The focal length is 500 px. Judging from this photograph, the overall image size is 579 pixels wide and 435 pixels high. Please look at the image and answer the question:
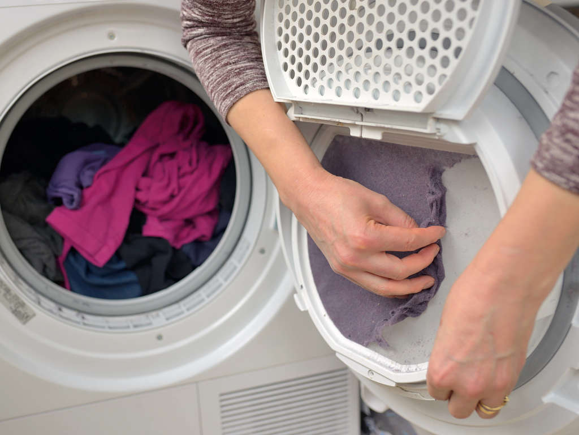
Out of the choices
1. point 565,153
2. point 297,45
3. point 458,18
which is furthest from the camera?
point 297,45

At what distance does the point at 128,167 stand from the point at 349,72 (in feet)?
2.15

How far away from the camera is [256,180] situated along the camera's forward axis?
939mm

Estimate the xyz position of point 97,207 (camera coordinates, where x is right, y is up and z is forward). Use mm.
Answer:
(-390, 20, 1014)

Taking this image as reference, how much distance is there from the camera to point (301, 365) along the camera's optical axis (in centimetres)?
100

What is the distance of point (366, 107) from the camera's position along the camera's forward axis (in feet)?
1.70

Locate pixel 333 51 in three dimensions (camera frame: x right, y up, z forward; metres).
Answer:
(0.05, 0.19, 0.57)

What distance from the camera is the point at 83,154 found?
1.07 meters

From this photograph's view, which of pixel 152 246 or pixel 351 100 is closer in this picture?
pixel 351 100

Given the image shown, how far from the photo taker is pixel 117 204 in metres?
1.03

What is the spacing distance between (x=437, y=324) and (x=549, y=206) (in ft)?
0.95

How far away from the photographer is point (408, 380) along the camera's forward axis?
58 cm

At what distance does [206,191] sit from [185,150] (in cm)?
11

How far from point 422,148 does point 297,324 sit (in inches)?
19.6

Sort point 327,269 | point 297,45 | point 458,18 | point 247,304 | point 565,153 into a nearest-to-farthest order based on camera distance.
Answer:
point 565,153
point 458,18
point 297,45
point 327,269
point 247,304

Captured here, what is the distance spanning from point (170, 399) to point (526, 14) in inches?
33.0

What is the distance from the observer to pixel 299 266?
0.79 metres

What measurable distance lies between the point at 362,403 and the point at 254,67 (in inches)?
31.3

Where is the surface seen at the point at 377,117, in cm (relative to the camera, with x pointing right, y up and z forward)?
(9, 11, 53)

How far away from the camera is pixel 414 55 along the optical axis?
0.46 m

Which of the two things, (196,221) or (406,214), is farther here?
(196,221)

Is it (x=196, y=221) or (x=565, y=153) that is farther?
(x=196, y=221)

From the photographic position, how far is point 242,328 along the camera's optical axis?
0.96m
